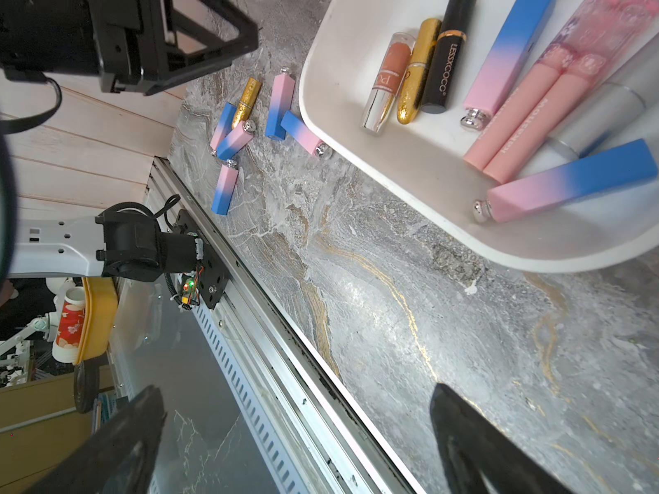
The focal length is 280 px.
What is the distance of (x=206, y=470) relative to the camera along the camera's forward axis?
0.410 m

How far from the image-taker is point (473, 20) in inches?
8.92

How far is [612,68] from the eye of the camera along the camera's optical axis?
6.78 inches

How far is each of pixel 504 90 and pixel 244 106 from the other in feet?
1.036

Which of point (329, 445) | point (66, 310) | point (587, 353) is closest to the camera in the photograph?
point (587, 353)

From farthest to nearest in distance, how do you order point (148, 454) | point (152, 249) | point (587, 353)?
point (152, 249)
point (587, 353)
point (148, 454)

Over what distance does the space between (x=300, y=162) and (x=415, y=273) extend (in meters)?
0.182

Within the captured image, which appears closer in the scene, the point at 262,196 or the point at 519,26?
the point at 519,26

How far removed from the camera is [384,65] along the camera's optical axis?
0.246 m

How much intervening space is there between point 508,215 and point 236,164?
0.356 metres

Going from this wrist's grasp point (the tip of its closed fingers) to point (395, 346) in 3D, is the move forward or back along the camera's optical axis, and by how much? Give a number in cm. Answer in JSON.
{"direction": "forward", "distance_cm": 15.6}

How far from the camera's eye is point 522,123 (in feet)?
0.636

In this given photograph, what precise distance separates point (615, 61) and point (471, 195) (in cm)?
9.3

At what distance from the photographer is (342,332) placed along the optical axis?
11.21 inches

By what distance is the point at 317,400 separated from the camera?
300mm

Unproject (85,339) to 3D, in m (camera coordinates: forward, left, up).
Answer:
(0.668, 0.646, -0.229)

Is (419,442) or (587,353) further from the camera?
(419,442)

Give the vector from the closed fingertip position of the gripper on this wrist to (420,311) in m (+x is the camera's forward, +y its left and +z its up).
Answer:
(0.145, -0.084, 0.000)

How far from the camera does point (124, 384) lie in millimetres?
658

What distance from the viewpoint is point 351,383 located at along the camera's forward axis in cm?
27.4

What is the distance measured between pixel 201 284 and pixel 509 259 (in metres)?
0.418

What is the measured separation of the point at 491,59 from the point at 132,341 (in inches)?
32.17

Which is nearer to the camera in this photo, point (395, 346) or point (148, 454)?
point (148, 454)

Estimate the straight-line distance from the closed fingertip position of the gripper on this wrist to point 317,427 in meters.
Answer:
0.241

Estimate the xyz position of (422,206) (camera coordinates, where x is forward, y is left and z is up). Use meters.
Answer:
(0.177, -0.056, 0.023)

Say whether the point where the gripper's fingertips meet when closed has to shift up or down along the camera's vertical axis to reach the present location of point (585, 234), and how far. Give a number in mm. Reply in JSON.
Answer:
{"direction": "up", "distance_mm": 57}

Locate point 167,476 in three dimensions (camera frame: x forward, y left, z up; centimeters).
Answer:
(48.1, 29.9, -39.3)
